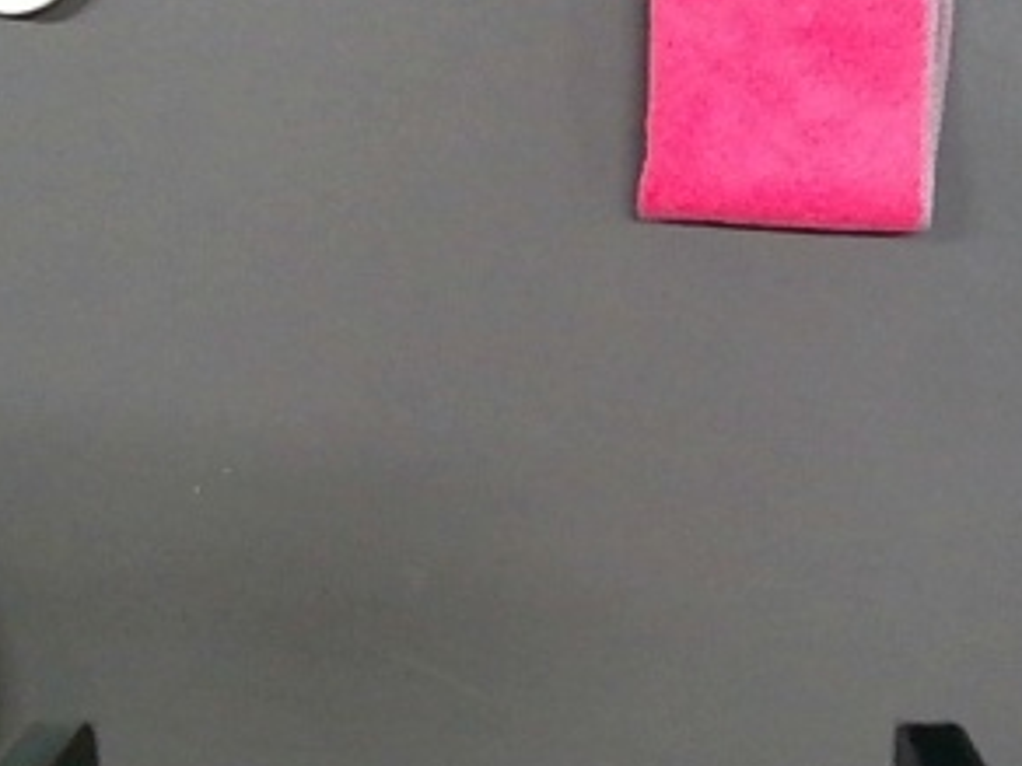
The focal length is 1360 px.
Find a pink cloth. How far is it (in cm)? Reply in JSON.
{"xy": [796, 57], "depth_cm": 55.8}
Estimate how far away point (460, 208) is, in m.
0.601
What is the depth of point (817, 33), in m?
0.556
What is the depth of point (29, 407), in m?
0.642
